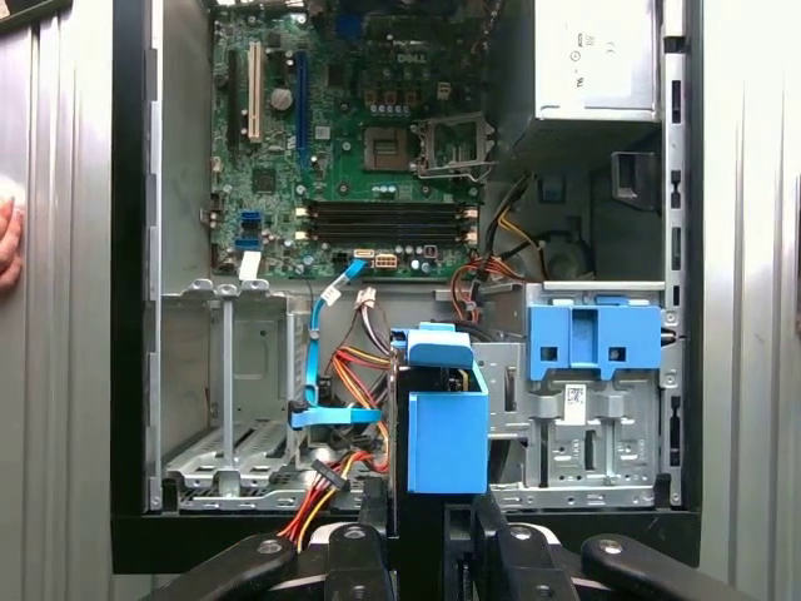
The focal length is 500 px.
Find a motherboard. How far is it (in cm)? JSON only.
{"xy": [352, 134], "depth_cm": 45.1}
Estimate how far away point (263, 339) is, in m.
0.463
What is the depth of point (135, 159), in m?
0.290
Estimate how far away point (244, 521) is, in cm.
29.1
